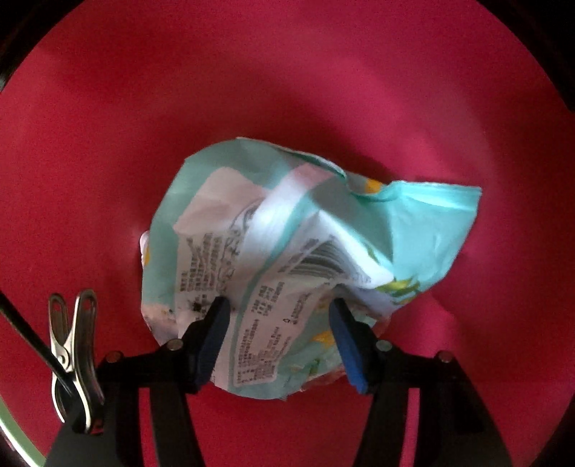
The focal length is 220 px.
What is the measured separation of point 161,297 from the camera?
9.4cm

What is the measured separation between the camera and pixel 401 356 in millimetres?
65

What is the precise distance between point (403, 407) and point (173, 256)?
10.1 cm

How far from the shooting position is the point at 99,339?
74mm

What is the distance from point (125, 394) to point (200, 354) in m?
0.034

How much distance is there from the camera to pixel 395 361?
6.3 centimetres

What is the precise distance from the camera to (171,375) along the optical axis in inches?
2.25

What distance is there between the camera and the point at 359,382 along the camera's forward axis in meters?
0.064

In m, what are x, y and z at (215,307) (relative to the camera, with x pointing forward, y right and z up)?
(0.099, -0.030, -0.030)

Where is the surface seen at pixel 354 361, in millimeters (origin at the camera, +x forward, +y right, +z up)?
(74, 30, -45)

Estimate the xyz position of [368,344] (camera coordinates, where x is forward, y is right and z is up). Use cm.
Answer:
(7.6, 3.6, -3.9)

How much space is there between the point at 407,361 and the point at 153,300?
0.373 ft

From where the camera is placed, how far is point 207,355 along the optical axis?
79 mm

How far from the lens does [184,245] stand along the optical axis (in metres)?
0.085

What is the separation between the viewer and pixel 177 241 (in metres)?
0.084
